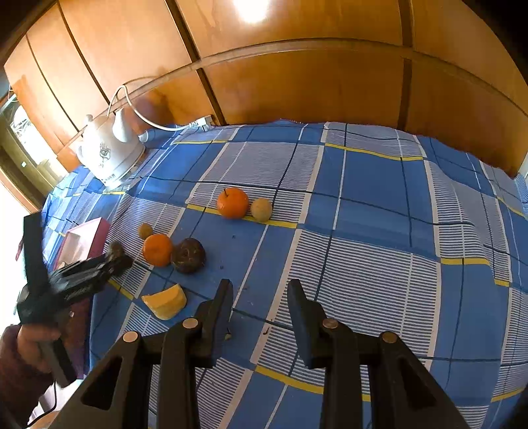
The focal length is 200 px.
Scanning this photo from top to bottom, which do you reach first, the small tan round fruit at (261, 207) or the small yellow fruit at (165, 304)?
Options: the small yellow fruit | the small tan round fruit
the small tan round fruit
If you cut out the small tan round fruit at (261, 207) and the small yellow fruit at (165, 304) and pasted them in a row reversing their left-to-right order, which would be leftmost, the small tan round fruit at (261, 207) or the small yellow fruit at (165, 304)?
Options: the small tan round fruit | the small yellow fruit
the small tan round fruit
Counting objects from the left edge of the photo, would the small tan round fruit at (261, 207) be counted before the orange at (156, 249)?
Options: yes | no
no
